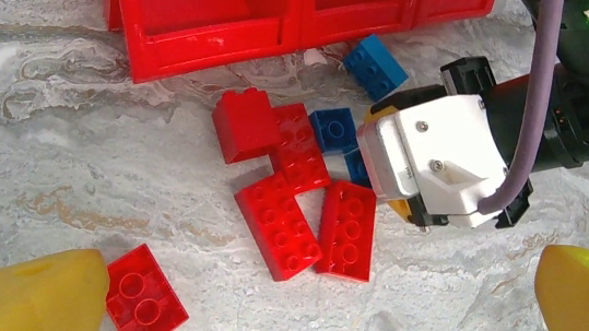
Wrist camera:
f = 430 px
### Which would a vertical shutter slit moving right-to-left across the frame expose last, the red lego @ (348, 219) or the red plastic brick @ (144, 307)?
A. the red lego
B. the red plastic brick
B

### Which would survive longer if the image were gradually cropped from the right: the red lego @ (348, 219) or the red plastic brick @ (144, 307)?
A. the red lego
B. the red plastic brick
B

